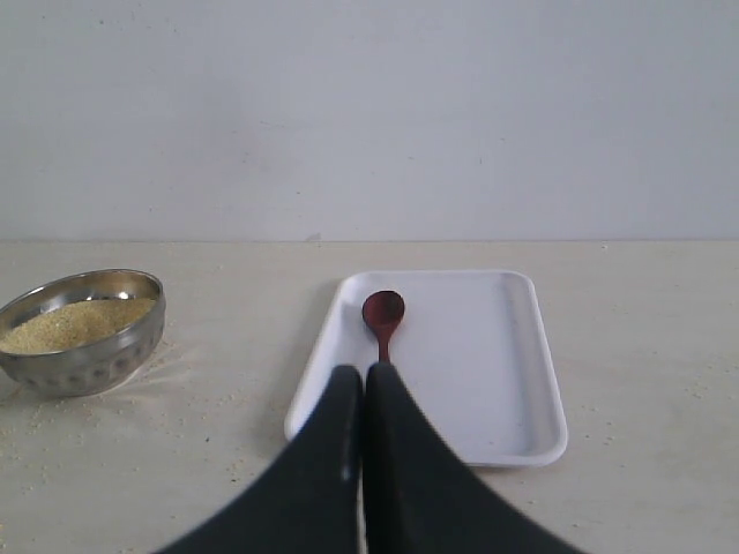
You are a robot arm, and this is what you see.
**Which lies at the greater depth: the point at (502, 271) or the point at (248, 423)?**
the point at (502, 271)

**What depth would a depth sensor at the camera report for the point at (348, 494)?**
7.2 cm

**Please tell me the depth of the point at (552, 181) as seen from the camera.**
63.2 cm

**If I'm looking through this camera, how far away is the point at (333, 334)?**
52.3 cm

